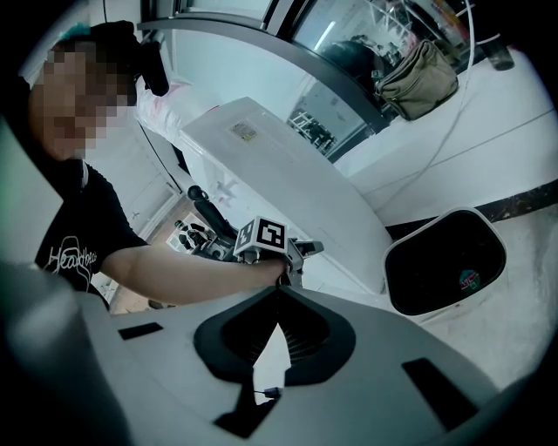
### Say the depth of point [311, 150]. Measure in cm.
39.1cm

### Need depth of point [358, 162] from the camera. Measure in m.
0.424m

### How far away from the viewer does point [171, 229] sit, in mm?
2961mm

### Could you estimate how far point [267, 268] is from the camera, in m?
0.216m

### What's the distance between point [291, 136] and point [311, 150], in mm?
78mm

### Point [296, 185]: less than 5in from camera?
no

